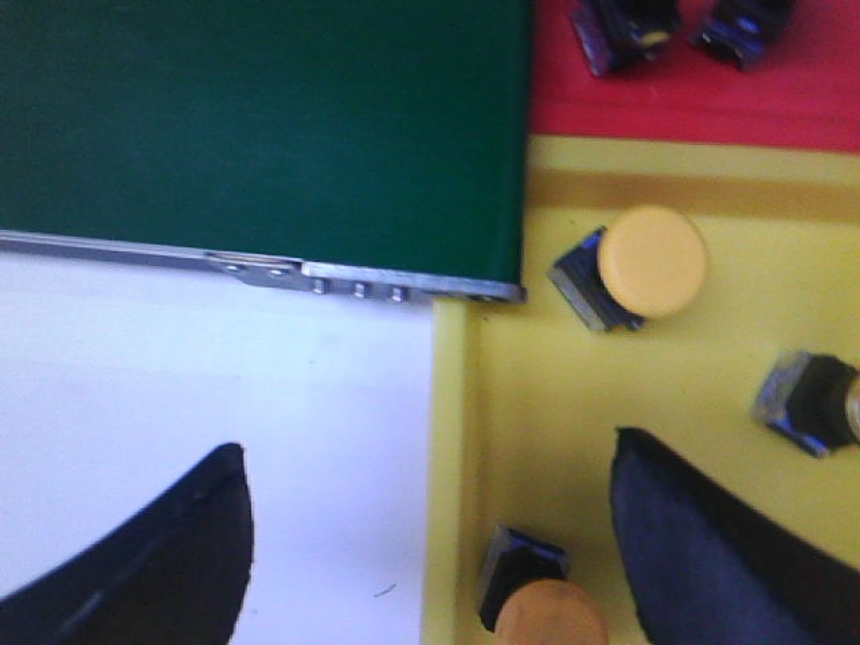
Across the image, toward the yellow button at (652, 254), which way does the red plastic tray at (798, 100) need to go? Left or right?
[A] right
[B] left
Answer:
B
Keeping the red plastic tray at (798, 100) where it is, which way must the yellow tray at (535, 390) be moved to reach it, right or left?
[A] right
[B] left
Answer:
A
To head to the red plastic tray at (798, 100), should the yellow tray at (535, 390) move down or up in the image?
[A] down
[B] up
Answer:
B
Fingers open to 10 millimetres. Is the yellow button too wide for them?
[A] Yes
[B] No
Answer:
A
With respect to the image's vertical axis, is the yellow button displaced down or up from the yellow tray at (535, 390)?
[A] up
[B] down
Answer:
A
